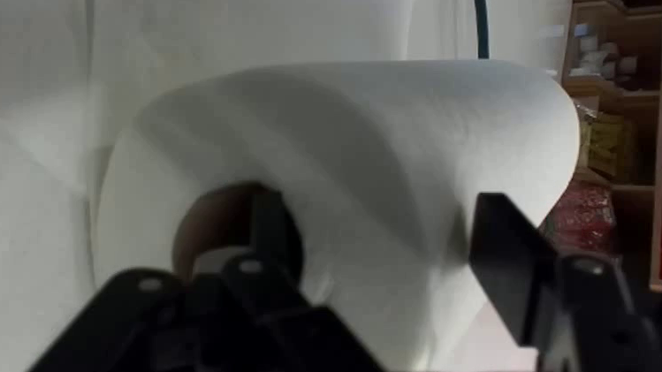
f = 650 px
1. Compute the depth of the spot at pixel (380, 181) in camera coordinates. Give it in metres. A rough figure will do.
The spot at pixel (380, 181) sits about 0.15m away.
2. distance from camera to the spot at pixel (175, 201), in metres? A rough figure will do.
About 0.17m from the camera.
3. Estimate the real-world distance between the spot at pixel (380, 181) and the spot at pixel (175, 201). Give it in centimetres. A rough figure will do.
I'd say 6cm.
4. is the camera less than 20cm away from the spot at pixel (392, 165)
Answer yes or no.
Yes
